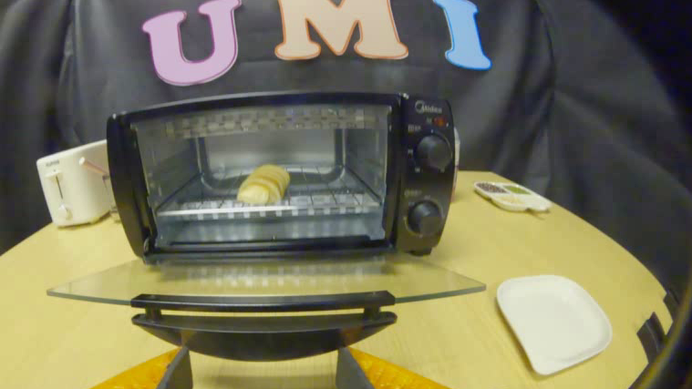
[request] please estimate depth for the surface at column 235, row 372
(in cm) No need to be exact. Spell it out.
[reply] sixteen centimetres
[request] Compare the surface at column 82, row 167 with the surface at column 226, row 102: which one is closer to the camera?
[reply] the surface at column 226, row 102
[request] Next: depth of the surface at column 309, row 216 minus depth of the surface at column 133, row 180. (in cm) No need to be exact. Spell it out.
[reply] nine centimetres
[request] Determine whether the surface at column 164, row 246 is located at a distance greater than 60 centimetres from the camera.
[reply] nope
